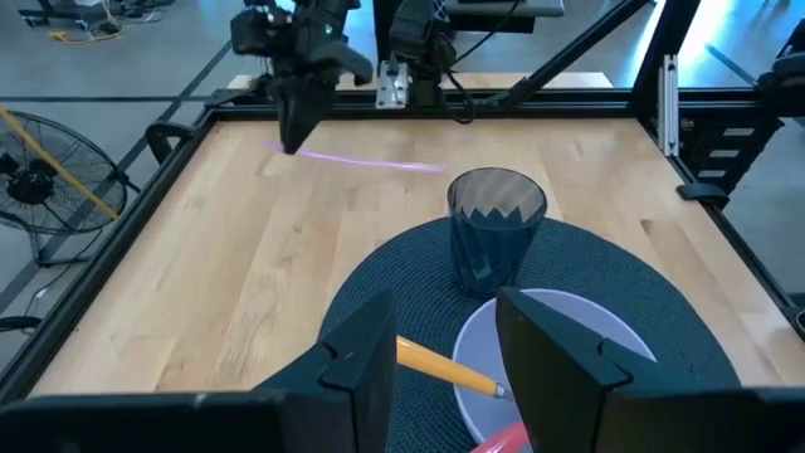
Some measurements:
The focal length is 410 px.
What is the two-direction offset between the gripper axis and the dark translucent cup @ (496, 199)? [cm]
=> The sideways and vertical offset from the gripper's axis to the dark translucent cup @ (496, 199) is 8.0 cm right and 5.6 cm down.
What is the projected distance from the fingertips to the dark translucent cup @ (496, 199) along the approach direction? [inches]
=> Along where the gripper points, the separation between its tips and the dark translucent cup @ (496, 199) is 11.9 in.
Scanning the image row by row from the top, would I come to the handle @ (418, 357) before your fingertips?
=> No.
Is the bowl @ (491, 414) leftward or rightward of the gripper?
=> With respect to the fingers, the bowl @ (491, 414) is located on the right.
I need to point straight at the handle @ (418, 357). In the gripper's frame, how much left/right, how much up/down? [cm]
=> The in-plane displacement from the gripper axis to the handle @ (418, 357) amounts to 0.3 cm left and 10.3 cm down.
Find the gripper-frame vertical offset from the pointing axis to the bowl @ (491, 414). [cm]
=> The up/down offset of the bowl @ (491, 414) from the tool axis, in gripper coordinates, is 17.5 cm down.
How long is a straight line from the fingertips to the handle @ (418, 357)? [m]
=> The gap from the gripper tips to the handle @ (418, 357) is around 0.152 m.
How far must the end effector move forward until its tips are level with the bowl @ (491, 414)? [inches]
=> Projected onto the approach axis, the distance from the fingertips to the bowl @ (491, 414) comes to 5.5 in.
